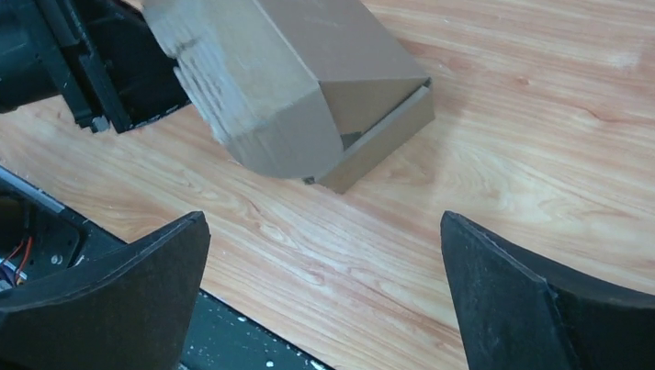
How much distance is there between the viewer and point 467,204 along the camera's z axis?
0.297m

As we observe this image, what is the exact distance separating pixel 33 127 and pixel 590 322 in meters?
0.586

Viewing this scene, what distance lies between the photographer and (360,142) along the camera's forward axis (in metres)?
0.269

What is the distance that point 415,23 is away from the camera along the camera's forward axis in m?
0.337

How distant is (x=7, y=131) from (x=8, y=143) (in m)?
0.017

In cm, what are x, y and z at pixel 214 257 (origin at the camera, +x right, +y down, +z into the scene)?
(-10.3, 6.6, 36.1)

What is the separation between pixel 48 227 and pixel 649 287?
538mm

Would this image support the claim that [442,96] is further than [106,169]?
No

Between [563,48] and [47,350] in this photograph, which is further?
[563,48]

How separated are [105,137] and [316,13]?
1.024ft

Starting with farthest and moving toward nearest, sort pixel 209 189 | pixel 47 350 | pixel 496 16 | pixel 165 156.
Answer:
pixel 165 156 → pixel 209 189 → pixel 496 16 → pixel 47 350

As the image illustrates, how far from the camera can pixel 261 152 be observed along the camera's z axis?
19.5 centimetres

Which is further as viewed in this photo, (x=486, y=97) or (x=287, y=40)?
(x=486, y=97)

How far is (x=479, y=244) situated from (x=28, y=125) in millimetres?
565

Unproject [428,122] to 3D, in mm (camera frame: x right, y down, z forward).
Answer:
(81, -50, 314)

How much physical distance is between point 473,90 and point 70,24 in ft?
0.896

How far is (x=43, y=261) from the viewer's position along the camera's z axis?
41.7 cm

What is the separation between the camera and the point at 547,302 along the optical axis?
76 millimetres

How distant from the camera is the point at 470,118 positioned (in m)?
0.308

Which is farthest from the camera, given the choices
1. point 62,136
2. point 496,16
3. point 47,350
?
point 62,136

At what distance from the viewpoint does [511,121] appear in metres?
0.297

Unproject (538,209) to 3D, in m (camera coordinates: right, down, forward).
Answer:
(0.150, 0.018, 0.281)

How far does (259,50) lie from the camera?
205 millimetres
